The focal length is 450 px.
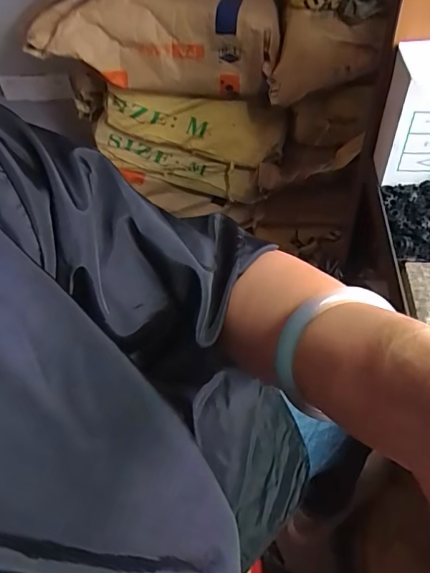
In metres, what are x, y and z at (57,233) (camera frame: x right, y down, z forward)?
(-0.079, -0.026, 0.224)

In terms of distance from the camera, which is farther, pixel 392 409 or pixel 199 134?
pixel 199 134

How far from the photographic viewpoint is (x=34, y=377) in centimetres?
21.3

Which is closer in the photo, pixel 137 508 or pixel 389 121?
pixel 137 508

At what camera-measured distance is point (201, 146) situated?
1.12 meters

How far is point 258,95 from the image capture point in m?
1.01

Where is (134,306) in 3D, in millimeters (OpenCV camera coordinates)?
(-48, 12, 265)

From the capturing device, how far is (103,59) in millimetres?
948

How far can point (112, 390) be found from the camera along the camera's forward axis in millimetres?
247

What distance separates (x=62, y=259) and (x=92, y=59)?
0.88 meters

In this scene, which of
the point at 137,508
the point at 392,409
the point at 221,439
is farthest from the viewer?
the point at 221,439

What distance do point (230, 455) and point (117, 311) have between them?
0.930 feet

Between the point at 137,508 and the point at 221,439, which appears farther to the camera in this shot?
the point at 221,439

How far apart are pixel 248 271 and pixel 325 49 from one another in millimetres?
825

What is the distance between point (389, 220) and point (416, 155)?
0.09 m

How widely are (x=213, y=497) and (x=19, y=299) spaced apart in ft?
0.77

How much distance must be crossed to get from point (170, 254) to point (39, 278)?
0.249 feet

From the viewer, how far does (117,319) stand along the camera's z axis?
26.1cm

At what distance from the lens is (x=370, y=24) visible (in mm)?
870

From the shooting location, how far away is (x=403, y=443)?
15.7 cm

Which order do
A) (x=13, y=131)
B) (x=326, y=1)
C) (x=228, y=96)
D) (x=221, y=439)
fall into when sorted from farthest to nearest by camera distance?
(x=228, y=96)
(x=326, y=1)
(x=221, y=439)
(x=13, y=131)

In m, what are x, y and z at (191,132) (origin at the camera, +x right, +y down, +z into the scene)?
(-0.058, -0.383, 1.102)

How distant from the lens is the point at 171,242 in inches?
10.02
